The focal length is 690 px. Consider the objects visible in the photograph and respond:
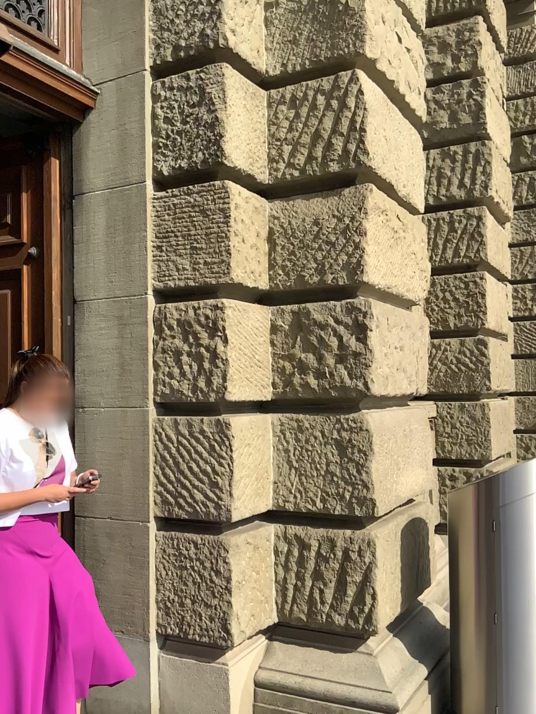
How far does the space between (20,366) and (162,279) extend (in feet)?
2.38

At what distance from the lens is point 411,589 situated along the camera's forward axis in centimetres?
340

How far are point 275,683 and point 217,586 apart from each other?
21.4 inches

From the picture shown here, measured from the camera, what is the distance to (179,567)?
2989 millimetres

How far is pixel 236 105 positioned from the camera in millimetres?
3051

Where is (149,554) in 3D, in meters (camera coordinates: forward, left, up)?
(3.00, 0.52, -0.86)

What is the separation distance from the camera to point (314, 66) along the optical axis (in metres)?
3.17

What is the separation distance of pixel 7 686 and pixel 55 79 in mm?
2501

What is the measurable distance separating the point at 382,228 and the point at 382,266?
19 cm

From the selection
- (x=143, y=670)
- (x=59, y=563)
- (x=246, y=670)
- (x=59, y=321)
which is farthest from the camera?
(x=59, y=321)

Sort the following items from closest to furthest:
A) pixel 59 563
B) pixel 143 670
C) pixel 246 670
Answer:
pixel 59 563, pixel 246 670, pixel 143 670

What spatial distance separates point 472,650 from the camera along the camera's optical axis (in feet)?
9.74

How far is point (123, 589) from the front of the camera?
310 centimetres

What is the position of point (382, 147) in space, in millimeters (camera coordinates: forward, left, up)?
(3230, -534, 979)

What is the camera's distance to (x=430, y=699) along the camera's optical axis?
315cm

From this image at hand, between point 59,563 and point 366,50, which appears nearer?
point 59,563

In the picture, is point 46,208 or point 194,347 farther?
point 46,208

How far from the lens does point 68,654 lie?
2650mm

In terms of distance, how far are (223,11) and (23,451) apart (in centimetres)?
205

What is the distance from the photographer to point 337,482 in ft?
9.98

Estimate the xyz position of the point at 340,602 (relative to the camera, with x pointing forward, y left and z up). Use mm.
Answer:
(3001, -315, -1071)

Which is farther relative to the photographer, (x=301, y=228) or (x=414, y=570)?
(x=414, y=570)

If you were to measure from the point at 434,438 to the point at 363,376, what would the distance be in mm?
867
